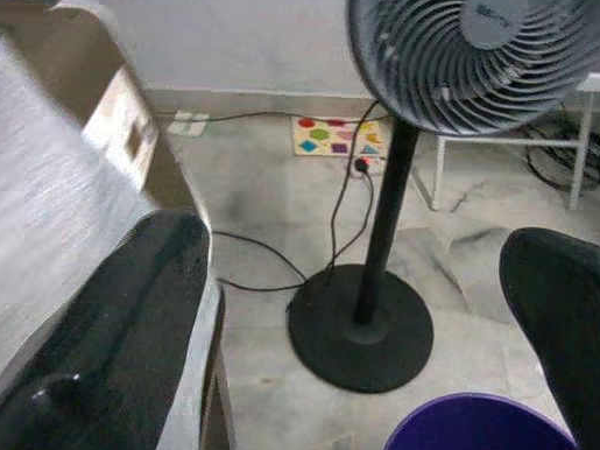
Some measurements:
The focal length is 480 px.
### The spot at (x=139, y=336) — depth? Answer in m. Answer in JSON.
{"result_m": 0.067}

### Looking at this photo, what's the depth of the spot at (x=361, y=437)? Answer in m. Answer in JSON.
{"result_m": 0.817}

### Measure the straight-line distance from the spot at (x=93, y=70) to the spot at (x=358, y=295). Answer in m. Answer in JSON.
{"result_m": 0.702}

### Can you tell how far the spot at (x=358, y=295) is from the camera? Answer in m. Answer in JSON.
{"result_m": 0.889}

